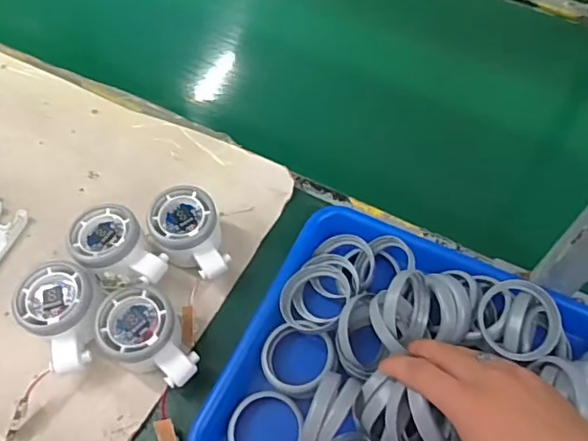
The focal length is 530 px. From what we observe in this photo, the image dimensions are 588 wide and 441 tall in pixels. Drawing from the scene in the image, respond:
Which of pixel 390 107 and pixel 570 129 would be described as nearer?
pixel 570 129

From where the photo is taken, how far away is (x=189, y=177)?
52.8cm

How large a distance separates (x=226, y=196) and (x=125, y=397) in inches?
7.80

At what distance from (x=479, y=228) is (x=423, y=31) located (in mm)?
302

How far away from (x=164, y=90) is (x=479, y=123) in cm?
68.2

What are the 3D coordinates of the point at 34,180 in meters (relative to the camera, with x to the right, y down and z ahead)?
(-0.250, -0.040, 0.522)

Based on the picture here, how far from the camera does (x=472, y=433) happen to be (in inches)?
11.57

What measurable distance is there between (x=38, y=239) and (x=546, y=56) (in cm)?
64.0

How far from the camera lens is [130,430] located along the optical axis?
0.412 m

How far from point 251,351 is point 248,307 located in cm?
6.0

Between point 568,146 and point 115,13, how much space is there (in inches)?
35.63

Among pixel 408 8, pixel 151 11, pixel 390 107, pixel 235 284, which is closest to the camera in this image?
pixel 235 284

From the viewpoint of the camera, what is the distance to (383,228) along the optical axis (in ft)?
1.531

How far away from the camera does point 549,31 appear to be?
2.194 ft

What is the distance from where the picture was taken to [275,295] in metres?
0.441

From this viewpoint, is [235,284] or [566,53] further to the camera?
[566,53]

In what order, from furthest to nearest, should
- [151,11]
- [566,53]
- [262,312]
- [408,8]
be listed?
[151,11], [408,8], [566,53], [262,312]

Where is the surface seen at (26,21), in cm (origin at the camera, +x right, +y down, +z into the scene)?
(-64.9, -48.6, 129.6)

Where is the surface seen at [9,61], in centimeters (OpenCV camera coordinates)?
(-32.3, -18.3, 60.9)

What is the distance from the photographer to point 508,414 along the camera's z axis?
0.934ft

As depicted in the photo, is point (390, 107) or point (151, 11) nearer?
point (390, 107)

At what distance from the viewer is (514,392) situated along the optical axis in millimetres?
295

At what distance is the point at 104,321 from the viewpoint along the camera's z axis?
405 millimetres
